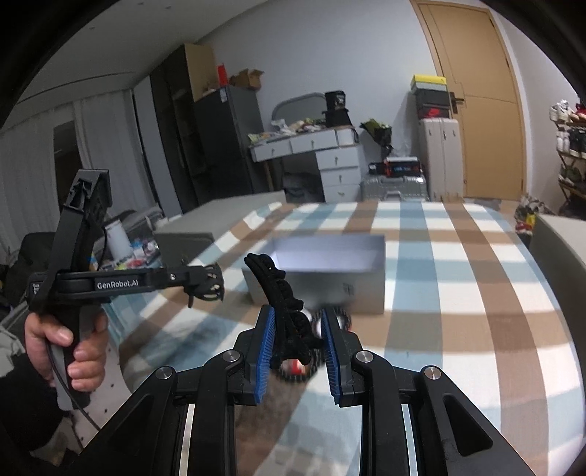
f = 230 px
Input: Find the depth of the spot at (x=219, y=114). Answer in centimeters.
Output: 190cm
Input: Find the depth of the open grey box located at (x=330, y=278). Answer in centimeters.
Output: 25cm
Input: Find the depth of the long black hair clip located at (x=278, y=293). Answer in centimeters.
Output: 13cm
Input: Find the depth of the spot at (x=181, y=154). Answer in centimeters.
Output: 242cm
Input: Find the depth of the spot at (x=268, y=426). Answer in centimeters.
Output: 15cm
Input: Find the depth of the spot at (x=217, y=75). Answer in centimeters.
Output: 199cm
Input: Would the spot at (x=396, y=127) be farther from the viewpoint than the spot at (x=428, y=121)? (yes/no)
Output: yes
